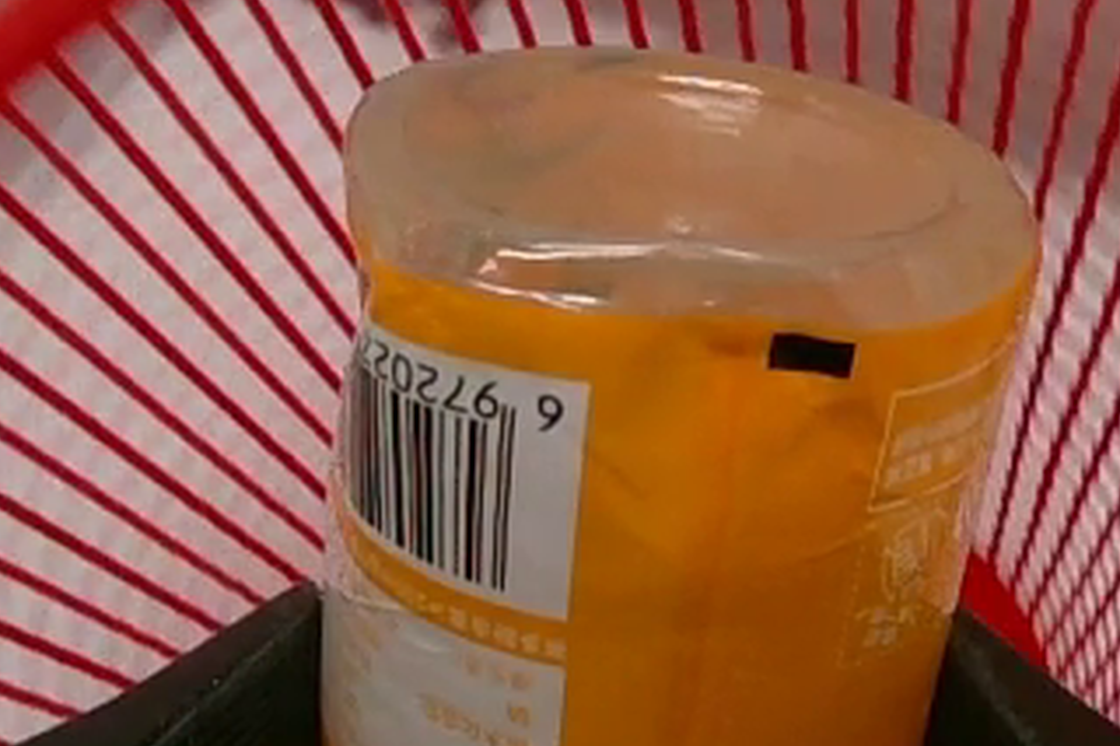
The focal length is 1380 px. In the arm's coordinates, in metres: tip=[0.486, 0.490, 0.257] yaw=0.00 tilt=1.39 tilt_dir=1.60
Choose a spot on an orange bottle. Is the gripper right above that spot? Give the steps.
Orange bottle: at (673, 387)
Where the gripper would land: (622, 628)
Gap right in the picture ≈ 0.016 m
Gap up in the picture ≈ -0.004 m
Picture right, in the arm's axes = (cos(yaw), sin(yaw)) = (cos(0.00), sin(0.00)) = (1.000, 0.000)
Picture up, in the arm's axes = (-sin(yaw), cos(yaw)) = (0.000, 1.000)
Move = gap right · picture right + gap up · picture up = 0.016 · (1.000, 0.000) + (-0.004) · (0.000, 1.000) = (0.016, -0.004) m
New position = tip + move = (0.486, 0.490) + (0.016, -0.004) = (0.502, 0.486) m
Length of the move = √(0.016² + (-0.004)²) = 0.016 m
Lined up (within 0.02 m)? 0.016 < 0.02, so yes
